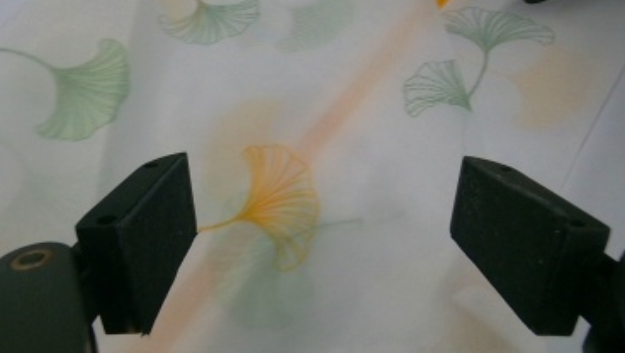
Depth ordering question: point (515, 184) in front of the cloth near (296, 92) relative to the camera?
Yep
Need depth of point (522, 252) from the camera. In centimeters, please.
8.3 cm
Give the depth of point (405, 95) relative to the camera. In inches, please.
6.9 in
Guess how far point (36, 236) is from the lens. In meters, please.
0.137 m
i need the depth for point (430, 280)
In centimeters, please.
13.6 cm
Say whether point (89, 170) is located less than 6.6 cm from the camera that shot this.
Nope
